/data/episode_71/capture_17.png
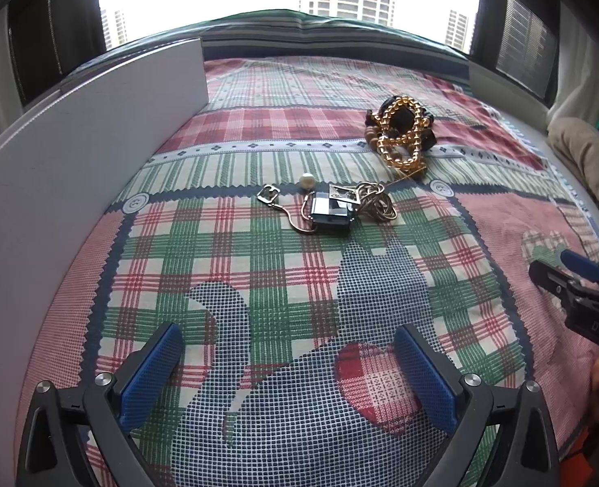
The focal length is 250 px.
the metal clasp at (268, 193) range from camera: 6.5 inches.
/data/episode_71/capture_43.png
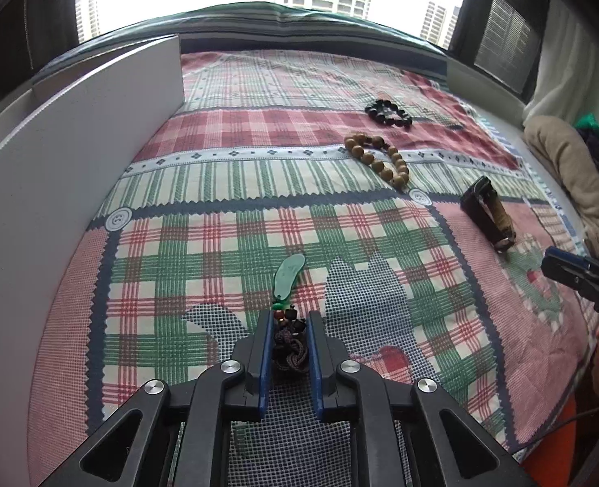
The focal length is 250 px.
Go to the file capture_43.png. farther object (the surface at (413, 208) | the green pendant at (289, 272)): The surface at (413, 208).
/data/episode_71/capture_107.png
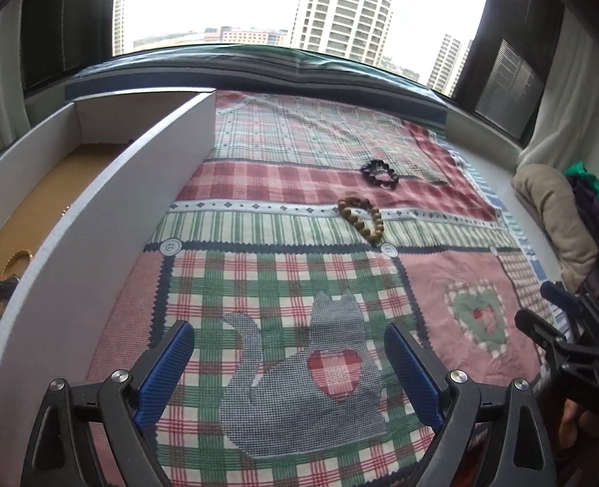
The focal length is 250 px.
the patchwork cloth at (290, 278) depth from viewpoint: 9.3 inches.
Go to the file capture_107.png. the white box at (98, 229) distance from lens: 5.6 inches.
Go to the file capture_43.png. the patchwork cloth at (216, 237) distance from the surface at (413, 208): 5.8 inches.
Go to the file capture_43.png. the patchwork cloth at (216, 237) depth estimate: 5.9 inches.
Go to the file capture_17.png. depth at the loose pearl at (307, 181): 6.5 inches.
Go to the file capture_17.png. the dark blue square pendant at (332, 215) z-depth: 5.6 inches.
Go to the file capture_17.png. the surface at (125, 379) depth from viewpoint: 2.3 inches.
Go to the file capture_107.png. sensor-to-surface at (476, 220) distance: 15.4 inches.
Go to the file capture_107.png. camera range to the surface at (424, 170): 17.7 inches.
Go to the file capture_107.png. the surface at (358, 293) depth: 9.5 inches.
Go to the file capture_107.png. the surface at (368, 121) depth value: 22.9 inches.
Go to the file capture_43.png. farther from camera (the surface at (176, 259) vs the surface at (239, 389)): The surface at (176, 259).
